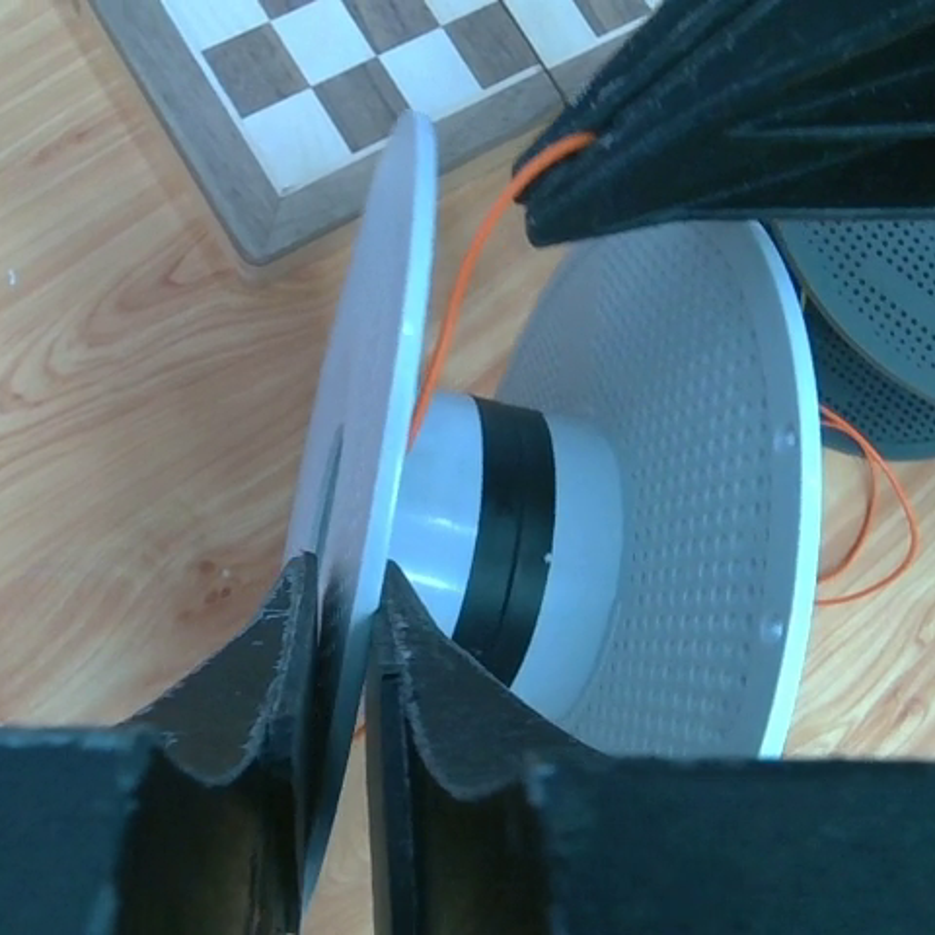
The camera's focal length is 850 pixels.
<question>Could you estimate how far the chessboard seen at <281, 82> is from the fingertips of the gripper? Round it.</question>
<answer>Around 0.23 m.</answer>
